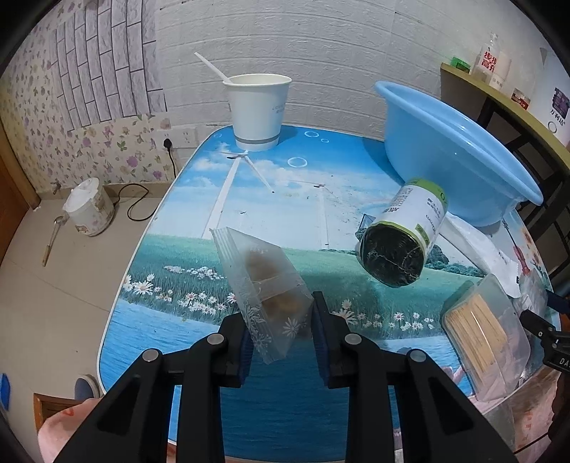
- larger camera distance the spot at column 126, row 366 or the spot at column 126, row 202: The spot at column 126, row 202
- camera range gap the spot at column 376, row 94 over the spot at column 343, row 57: 80 millimetres
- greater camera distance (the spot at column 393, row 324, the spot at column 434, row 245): The spot at column 434, row 245
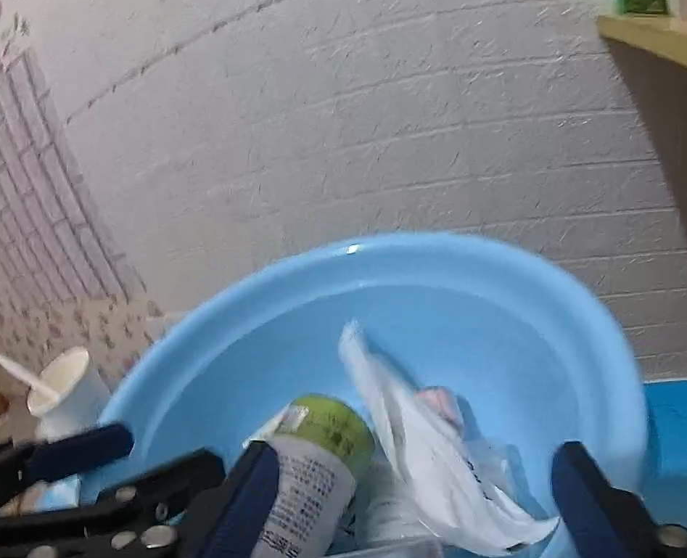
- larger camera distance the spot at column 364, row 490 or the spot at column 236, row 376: The spot at column 236, row 376
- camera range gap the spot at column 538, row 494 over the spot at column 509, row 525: 45 millimetres
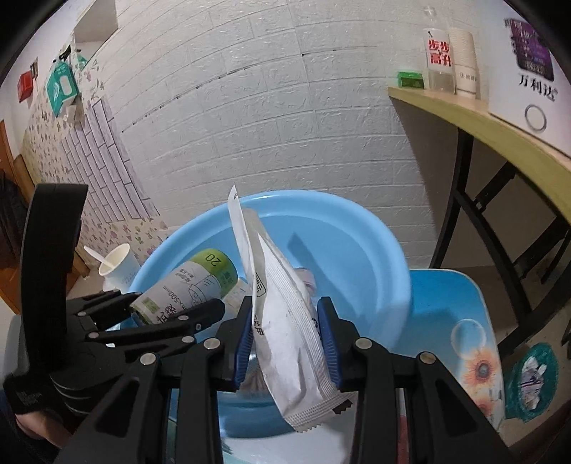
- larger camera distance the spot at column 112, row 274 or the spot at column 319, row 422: The spot at column 112, row 274
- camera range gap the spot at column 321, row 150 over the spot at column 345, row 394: 459 millimetres
